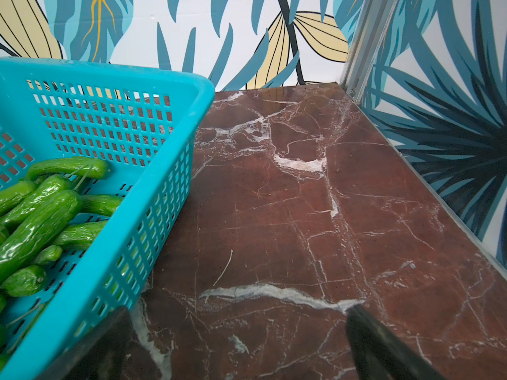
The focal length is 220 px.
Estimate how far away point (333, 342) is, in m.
0.158
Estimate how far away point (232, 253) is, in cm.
20.2
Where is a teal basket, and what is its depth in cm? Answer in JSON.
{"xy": [18, 111], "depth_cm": 24.3}
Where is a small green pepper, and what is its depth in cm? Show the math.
Position in the image: (87, 166)
Edge pixels: (29, 168), (108, 167)
Span in pixels = sqrt((108 - 29)**2 + (168 - 167)**2) = 79 px
Physical span ~ 8.4 cm
Depth = focal length * physical span / span in pixels = 220 * 8.4 / 79 = 23.4 cm
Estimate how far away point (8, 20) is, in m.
0.320
